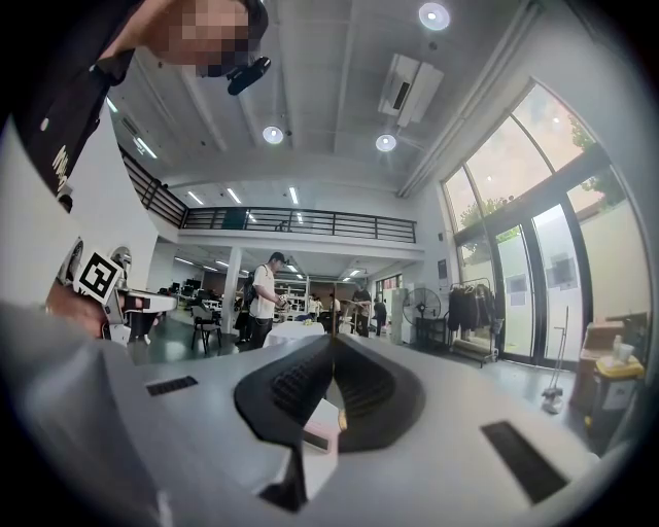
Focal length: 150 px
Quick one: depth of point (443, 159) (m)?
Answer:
3.14 m
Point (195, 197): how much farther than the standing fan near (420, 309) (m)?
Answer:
3.10 m
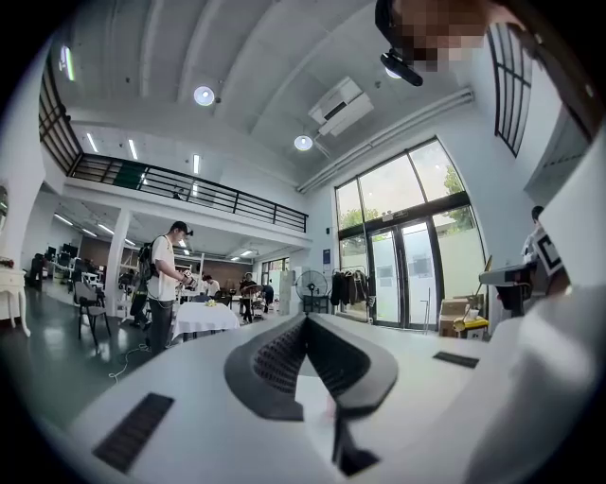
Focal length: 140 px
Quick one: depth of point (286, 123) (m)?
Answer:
3.88 m
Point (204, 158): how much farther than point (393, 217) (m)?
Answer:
1.25 m
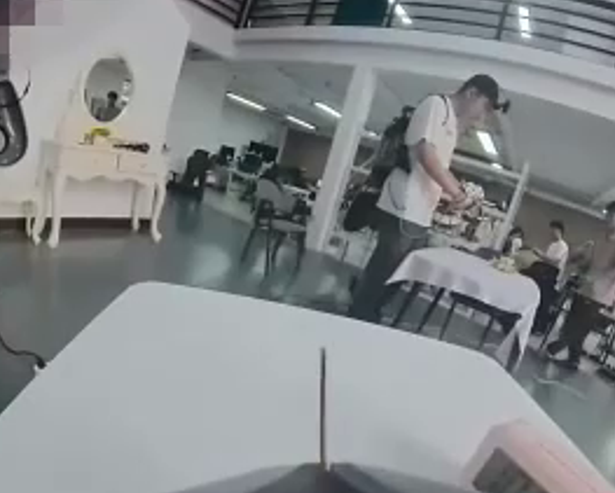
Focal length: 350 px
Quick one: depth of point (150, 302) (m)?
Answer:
0.45 m
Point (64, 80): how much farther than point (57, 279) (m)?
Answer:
0.45 m
